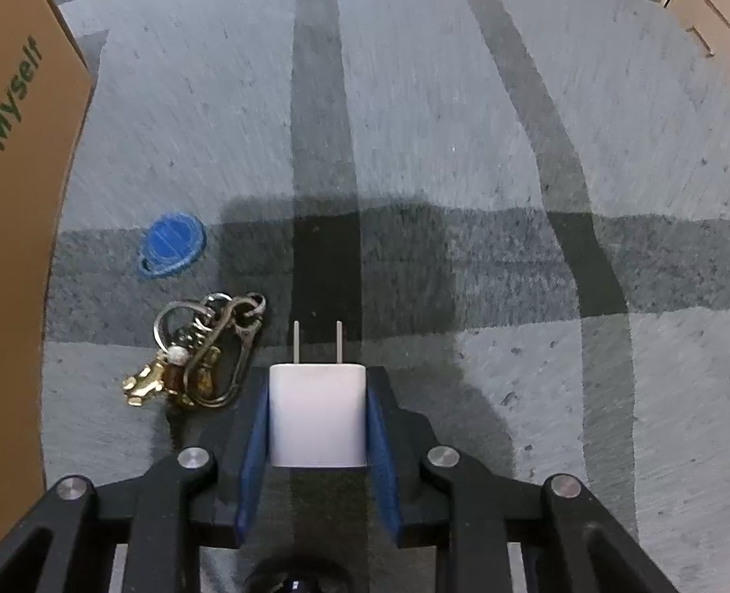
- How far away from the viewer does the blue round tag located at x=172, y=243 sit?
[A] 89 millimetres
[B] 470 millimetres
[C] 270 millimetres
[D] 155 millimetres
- D
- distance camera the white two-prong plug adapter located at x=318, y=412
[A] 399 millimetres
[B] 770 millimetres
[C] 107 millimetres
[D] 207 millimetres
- C
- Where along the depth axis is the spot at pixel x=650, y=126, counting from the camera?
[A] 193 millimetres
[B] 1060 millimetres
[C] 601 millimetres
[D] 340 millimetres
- A
